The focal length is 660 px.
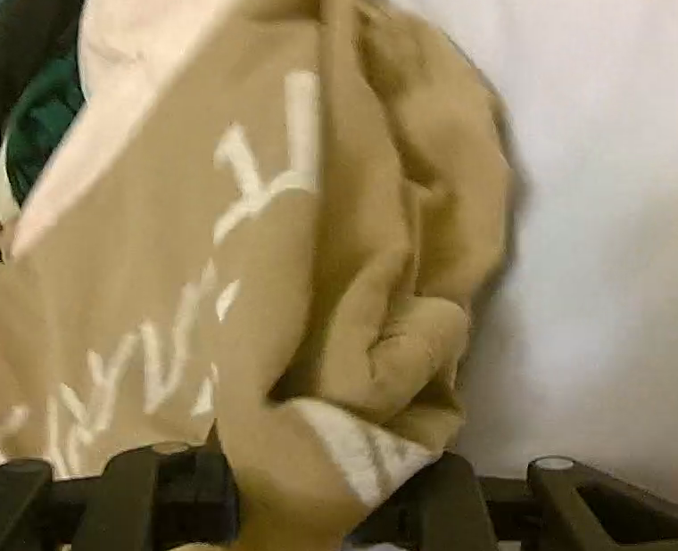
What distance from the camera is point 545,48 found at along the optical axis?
0.14 meters

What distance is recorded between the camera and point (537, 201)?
133 mm

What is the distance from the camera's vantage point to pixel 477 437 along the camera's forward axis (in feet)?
0.42

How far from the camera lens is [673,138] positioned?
4.51 inches

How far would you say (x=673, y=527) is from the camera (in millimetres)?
71

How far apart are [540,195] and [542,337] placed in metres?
0.03

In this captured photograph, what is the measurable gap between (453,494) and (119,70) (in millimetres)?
337

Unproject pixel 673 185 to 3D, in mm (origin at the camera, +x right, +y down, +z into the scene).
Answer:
(63, -16, 112)

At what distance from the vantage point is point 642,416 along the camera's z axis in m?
0.11

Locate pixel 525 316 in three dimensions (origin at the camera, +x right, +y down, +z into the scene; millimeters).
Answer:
(37, 8, 127)

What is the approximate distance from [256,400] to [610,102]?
92 millimetres

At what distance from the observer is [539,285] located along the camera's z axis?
0.13 metres

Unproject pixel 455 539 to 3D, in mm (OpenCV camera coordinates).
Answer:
(14, 31, 74)

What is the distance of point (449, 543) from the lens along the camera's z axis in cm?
7.3

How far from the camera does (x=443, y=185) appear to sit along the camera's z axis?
138 millimetres
